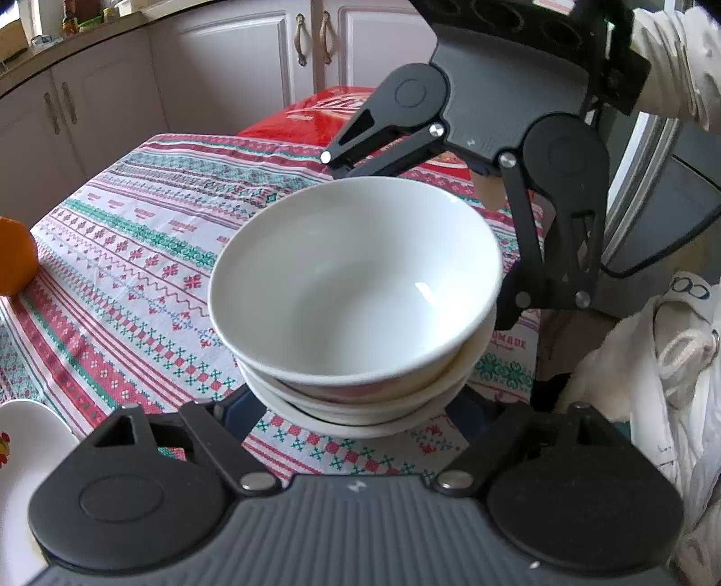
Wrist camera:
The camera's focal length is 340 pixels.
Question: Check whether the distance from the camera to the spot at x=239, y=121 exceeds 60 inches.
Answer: No.

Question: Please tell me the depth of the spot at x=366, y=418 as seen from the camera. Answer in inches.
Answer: About 4.0 inches.

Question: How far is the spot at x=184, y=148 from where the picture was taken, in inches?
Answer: About 15.6 inches.

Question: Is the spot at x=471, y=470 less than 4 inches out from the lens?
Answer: Yes.

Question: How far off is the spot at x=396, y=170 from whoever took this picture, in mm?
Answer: About 168 millimeters.

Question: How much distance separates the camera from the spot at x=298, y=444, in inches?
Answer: About 6.4 inches.

